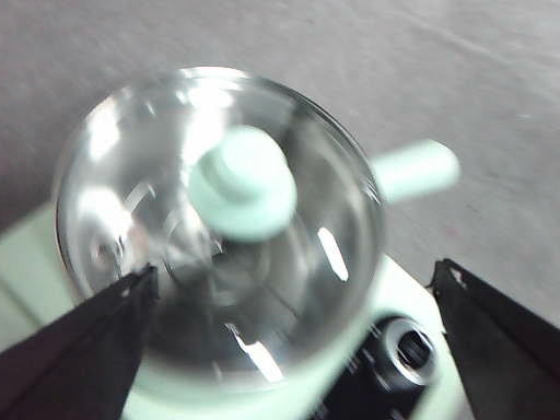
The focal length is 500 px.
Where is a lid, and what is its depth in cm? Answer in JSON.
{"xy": [117, 206], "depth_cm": 23.5}
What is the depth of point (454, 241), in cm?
44.1
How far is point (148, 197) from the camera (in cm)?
24.8
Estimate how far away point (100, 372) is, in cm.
9.4
